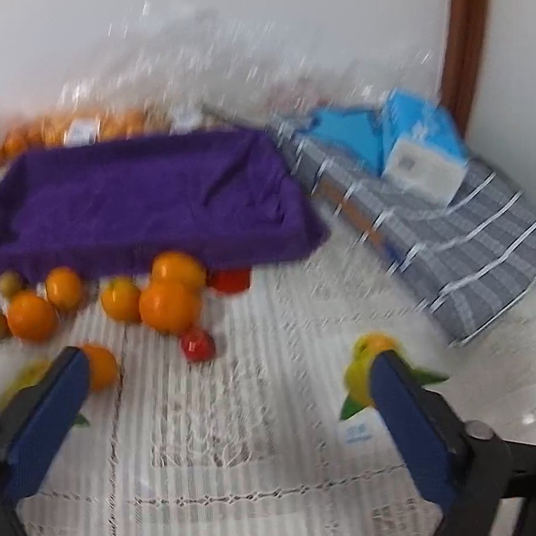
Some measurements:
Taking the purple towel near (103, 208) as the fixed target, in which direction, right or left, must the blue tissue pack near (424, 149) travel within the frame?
left

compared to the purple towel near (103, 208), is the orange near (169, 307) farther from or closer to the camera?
closer

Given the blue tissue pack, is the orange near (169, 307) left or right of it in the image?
left

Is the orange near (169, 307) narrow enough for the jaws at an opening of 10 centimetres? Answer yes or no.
yes

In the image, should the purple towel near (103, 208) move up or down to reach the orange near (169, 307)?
down

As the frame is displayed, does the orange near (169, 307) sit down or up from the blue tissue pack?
down

